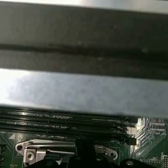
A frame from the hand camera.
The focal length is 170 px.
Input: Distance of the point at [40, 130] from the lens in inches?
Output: 6.8 inches
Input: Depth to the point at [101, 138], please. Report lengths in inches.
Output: 7.0 inches
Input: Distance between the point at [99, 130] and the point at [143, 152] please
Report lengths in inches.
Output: 2.0 inches
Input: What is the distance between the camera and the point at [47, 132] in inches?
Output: 6.9 inches
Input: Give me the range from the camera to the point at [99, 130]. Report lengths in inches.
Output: 7.0 inches
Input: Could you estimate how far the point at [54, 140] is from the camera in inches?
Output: 6.9 inches
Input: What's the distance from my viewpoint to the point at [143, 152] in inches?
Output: 7.1 inches
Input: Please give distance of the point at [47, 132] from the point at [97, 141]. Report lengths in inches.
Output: 2.0 inches
